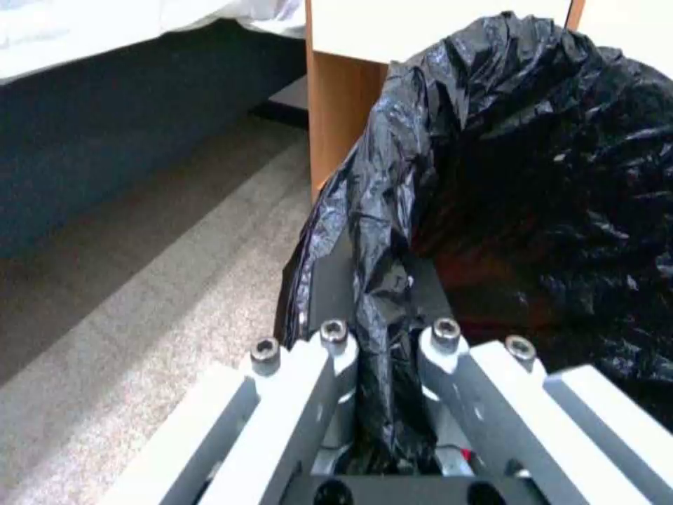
<question>Distance from camera to the bag at (491, 156): does it exceed 10 cm?</question>
<answer>Yep</answer>
<question>Distance from camera to pixel (359, 170): does it exceed 8 cm?</question>
<answer>Yep</answer>
<question>Distance from camera to pixel (641, 353): does it exceed 10 cm?</question>
<answer>Yep</answer>
<question>Distance from camera to pixel (185, 24): does it exceed 63 cm?</question>
<answer>Nope</answer>
<question>Distance from camera to pixel (466, 391): does it exceed 20 cm?</question>
<answer>Nope</answer>
<question>Distance from camera to pixel (132, 383): does it exceed 30 cm?</question>
<answer>Yep</answer>
